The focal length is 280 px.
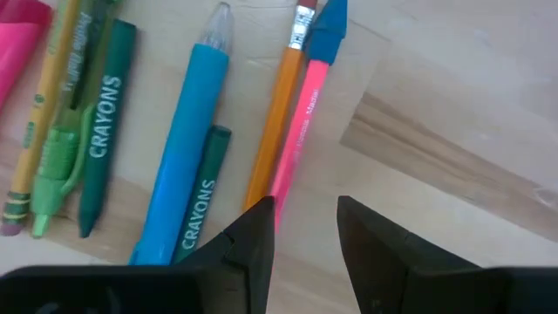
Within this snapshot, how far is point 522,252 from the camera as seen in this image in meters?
0.13

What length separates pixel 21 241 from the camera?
123mm

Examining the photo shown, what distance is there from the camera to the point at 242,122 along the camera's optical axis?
0.11 meters

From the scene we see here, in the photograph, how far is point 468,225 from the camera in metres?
0.13

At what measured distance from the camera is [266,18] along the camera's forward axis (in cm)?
10.5

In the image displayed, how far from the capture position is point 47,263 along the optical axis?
0.13 m

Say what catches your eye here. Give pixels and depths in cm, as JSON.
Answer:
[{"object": "blue pen", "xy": [188, 139], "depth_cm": 10.5}, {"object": "pink pencil", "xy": [300, 113], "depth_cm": 10.7}, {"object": "orange pencil", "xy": [278, 104], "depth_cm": 10.8}]

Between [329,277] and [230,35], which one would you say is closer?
[230,35]

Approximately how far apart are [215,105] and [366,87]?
0.06 meters

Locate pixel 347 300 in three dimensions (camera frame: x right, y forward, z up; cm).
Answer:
(3.2, 13.3, -6.7)

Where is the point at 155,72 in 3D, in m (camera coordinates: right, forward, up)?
(-0.047, 0.108, 0.033)

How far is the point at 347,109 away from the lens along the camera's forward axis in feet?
0.37

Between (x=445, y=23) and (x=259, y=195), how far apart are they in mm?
98

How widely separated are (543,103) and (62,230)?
8.20 inches

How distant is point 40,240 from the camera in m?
0.12

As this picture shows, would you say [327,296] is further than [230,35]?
Yes

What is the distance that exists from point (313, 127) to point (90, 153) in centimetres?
8.7
